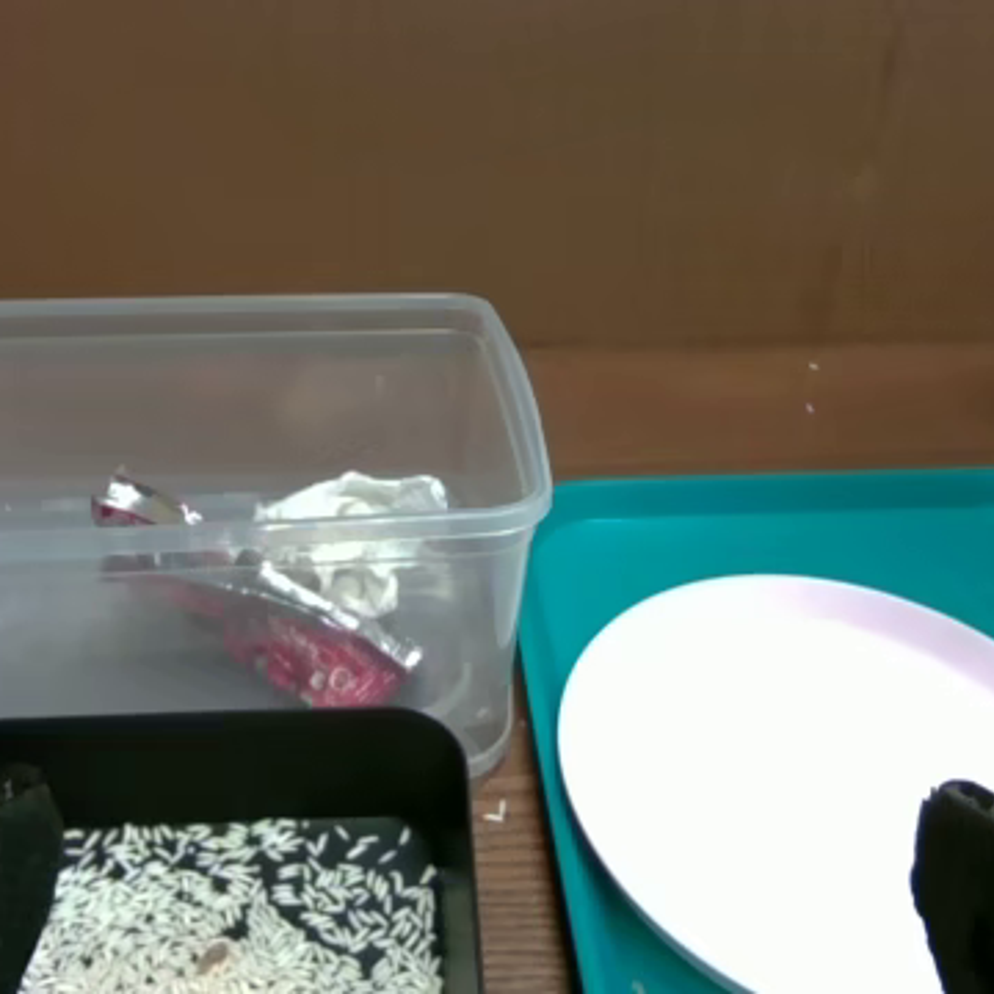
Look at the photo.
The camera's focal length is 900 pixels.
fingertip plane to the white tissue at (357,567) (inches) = 5.8
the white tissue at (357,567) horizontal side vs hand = left
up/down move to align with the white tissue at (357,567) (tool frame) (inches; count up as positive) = -2.2
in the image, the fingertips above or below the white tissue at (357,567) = below
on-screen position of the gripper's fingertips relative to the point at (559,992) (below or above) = above
